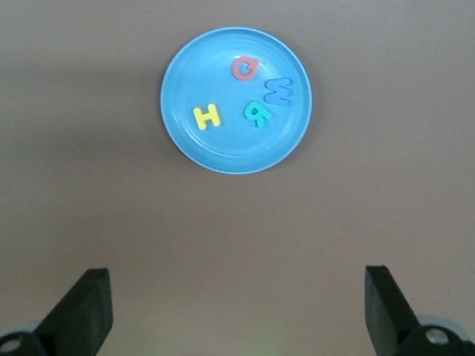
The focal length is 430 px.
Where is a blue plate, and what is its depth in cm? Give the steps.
Location: (188, 137)
Edges: (160, 100), (312, 100)
Span in the image = 312 − 160 = 152 px
True span ≈ 20.0 cm
Depth = focal length × true span ÷ span in the image = 430 × 20.0 ÷ 152 = 56.6 cm
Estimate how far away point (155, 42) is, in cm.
57.2
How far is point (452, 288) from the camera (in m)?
0.67
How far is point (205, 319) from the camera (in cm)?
66.6
